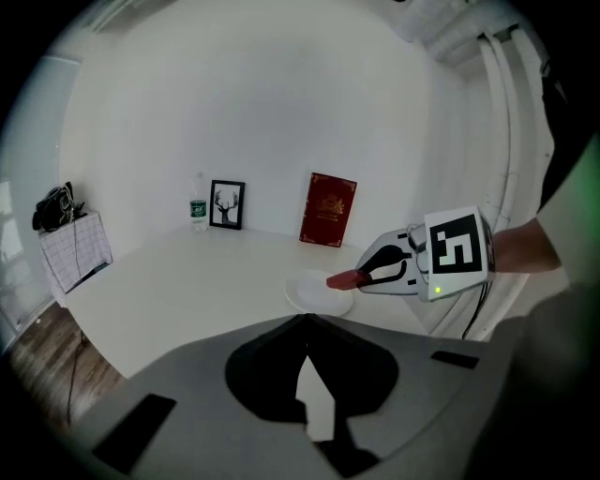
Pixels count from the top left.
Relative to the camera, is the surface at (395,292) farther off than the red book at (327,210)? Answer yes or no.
No

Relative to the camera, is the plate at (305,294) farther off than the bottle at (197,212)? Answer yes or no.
No

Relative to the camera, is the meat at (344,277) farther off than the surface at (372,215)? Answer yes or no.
No

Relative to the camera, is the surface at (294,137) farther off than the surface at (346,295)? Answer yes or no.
Yes

